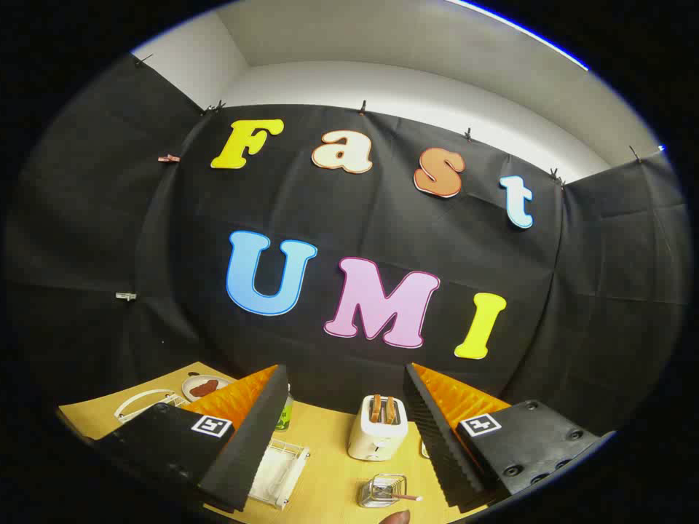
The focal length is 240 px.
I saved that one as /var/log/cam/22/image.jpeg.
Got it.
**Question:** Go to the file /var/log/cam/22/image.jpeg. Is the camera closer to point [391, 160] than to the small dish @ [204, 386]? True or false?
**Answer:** false

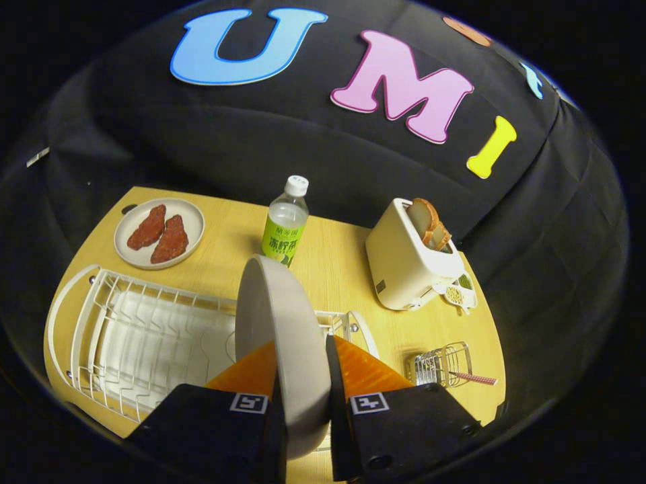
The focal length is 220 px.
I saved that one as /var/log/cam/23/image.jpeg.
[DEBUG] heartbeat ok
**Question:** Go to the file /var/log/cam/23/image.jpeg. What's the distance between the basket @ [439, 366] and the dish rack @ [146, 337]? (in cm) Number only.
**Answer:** 51.5

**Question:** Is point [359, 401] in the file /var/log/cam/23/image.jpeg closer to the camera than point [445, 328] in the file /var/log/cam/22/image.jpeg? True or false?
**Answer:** true

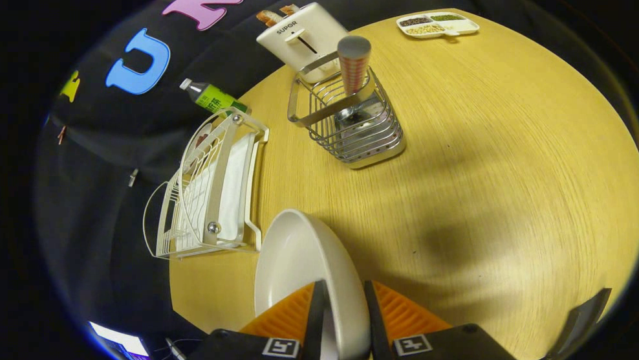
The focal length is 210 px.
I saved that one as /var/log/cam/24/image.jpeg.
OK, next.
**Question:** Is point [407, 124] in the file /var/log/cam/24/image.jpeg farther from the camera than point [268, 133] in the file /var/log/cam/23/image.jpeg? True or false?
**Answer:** false

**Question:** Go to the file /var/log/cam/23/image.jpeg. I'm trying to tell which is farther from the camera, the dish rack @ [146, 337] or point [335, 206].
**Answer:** point [335, 206]

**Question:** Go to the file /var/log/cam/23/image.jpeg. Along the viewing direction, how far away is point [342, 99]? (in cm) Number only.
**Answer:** 39.2

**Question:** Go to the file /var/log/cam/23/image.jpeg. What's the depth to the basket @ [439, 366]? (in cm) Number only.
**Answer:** 32.1

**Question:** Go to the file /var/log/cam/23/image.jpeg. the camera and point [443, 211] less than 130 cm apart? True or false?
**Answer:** true

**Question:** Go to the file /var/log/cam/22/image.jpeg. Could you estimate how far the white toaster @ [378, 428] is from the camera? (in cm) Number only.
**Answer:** 42.5

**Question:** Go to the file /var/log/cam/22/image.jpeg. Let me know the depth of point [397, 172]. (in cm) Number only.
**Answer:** 83.8

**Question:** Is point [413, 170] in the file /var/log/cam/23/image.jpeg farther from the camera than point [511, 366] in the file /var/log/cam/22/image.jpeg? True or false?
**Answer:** false

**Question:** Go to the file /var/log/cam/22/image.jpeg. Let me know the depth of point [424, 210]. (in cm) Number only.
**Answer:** 82.1

